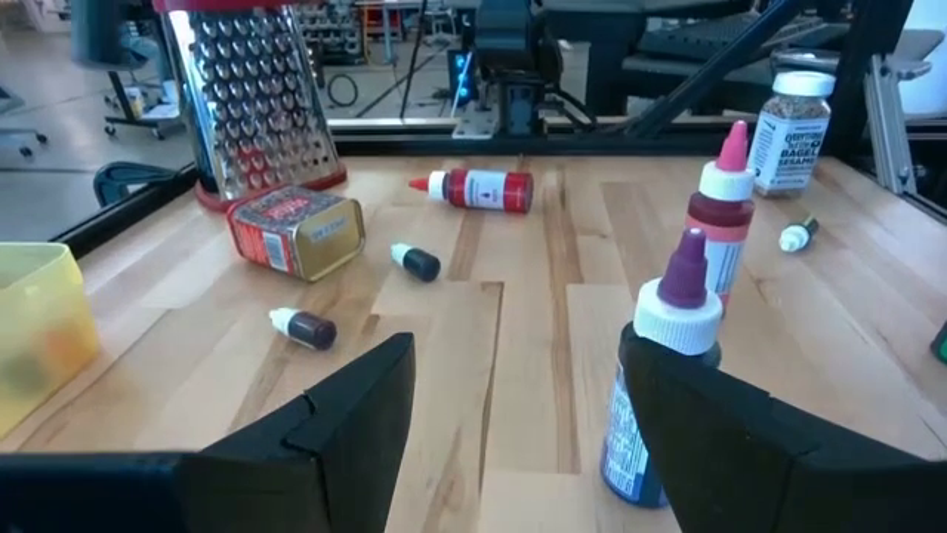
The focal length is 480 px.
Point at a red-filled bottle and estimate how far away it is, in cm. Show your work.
Position in the image: (721, 208)
Edges: (690, 202), (752, 218)
Size in the image = sqrt((752 - 690)**2 + (218 - 202)**2) = 64 px
True size ~ 3.4 cm
Depth = focal length * true size / size in the image = 480 * 3.4 / 64 = 25.5 cm
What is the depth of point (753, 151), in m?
0.46
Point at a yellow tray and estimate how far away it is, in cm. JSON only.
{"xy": [48, 324], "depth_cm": 25.8}
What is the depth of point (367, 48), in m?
4.75
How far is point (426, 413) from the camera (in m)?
0.25
